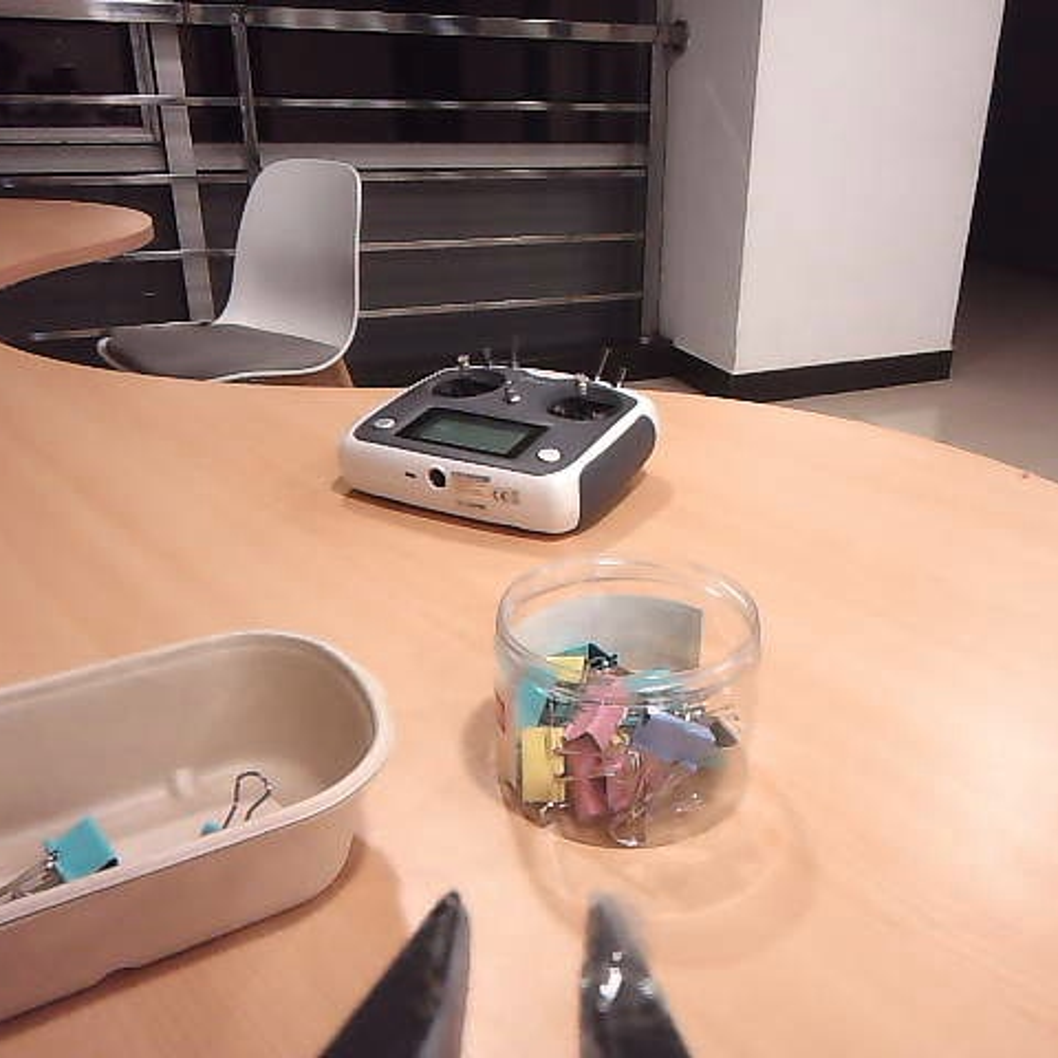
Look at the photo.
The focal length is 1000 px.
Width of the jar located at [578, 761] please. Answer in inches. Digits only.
3.5
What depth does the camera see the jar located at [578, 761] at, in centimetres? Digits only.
34.4
